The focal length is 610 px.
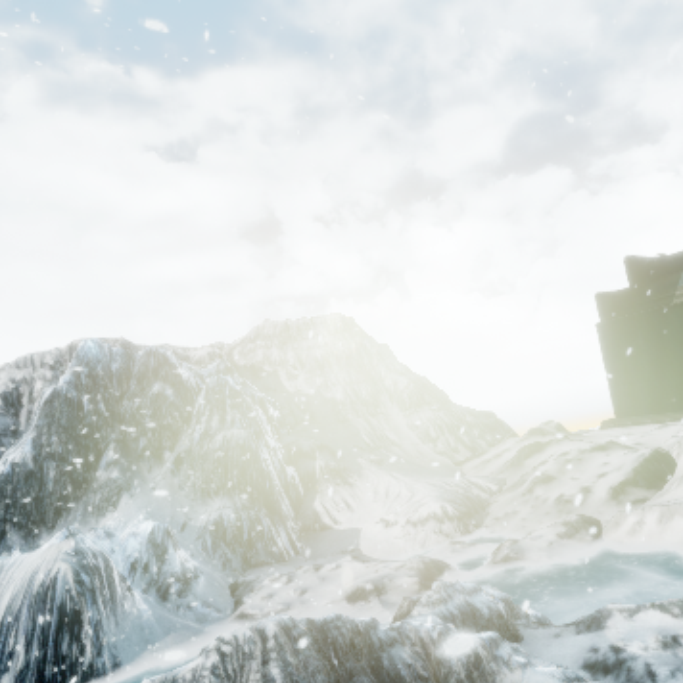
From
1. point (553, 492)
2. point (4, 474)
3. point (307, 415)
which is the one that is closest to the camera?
point (553, 492)

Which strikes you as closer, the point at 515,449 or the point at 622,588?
the point at 622,588

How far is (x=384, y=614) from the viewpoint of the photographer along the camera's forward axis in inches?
283

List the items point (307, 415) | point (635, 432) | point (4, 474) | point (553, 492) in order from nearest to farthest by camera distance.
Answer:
point (553, 492) < point (4, 474) < point (635, 432) < point (307, 415)

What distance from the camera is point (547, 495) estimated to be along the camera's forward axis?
34.0ft

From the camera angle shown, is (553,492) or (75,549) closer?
(75,549)

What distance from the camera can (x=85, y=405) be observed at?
14.1 metres

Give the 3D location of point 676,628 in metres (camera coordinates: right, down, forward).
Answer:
(2.60, 2.23, 4.46)

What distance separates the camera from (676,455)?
32.0 feet

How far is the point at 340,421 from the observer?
16018 mm

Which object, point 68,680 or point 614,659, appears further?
point 68,680

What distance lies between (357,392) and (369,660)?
12976 millimetres

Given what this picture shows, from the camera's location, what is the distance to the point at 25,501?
11.8m

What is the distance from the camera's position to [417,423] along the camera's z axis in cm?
1627

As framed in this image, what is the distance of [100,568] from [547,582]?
5.61 meters

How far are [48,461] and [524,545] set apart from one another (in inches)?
357

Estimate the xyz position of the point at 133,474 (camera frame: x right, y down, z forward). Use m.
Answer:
(-3.92, 2.60, 12.65)

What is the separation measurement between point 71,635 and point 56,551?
4.17 ft

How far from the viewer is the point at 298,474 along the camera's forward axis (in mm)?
13390

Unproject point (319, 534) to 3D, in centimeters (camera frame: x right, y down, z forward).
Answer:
(-33, 365, 1179)

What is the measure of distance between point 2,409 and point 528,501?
1326 cm

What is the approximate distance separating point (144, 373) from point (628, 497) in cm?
1123

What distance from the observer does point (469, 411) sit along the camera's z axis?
1736 cm
